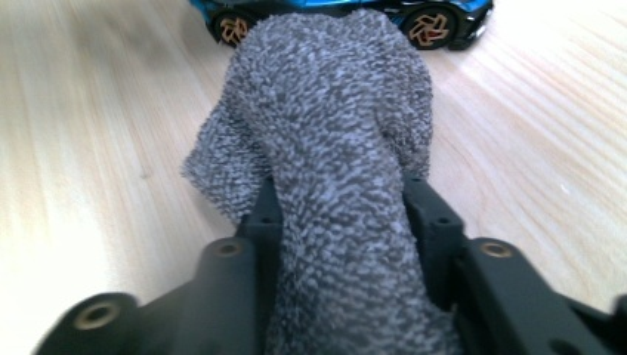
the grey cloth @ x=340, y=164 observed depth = 7.1 cm
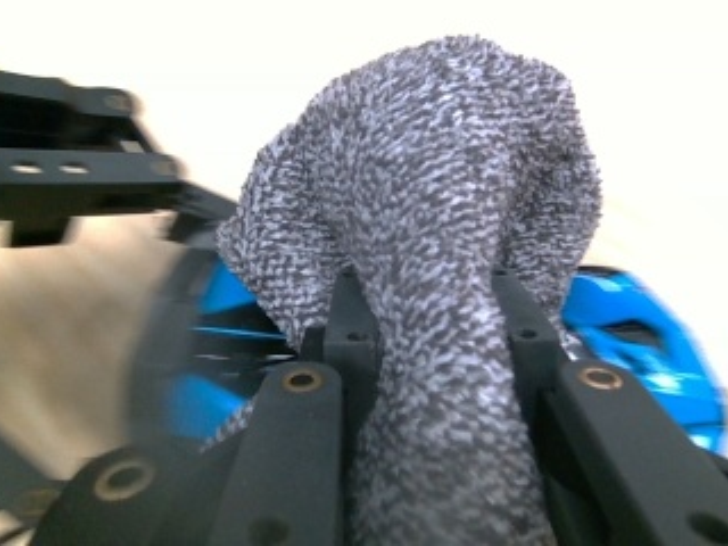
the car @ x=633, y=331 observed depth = 12.7 cm
